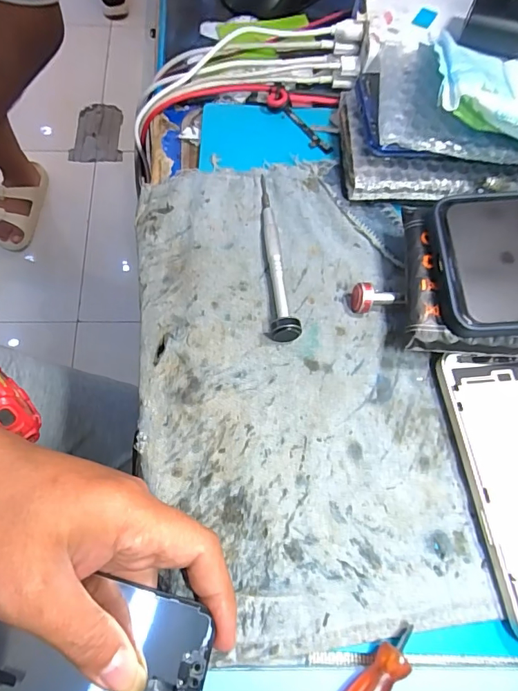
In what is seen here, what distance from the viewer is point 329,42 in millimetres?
351

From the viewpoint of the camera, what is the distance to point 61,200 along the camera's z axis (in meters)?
1.422

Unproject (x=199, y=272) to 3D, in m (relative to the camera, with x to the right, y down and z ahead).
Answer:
(-0.040, -0.043, 0.268)

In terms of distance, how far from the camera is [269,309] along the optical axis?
26.4 cm

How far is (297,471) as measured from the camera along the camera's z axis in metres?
0.220

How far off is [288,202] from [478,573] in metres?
0.238

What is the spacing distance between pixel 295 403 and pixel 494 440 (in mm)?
103

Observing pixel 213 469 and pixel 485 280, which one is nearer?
pixel 213 469

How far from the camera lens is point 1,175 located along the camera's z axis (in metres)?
1.228

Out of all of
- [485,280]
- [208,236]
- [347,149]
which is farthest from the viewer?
[347,149]

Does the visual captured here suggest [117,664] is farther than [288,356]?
No

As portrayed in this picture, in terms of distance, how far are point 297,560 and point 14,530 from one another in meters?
0.126

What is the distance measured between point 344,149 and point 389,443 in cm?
20.4

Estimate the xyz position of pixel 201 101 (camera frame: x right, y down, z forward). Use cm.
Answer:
(-4.8, -18.2, 33.9)

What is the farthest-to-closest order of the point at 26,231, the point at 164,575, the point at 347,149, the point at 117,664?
the point at 26,231 > the point at 347,149 > the point at 164,575 > the point at 117,664

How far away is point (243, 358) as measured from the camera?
0.245 m

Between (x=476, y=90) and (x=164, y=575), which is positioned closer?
(x=164, y=575)

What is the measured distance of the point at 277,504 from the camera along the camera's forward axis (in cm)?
20.9

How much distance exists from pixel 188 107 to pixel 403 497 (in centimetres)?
31.4

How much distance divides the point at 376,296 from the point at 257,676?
0.205 meters

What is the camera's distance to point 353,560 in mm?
204

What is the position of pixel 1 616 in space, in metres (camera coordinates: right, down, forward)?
(-0.098, 0.103, 0.142)

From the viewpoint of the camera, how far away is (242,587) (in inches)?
7.48
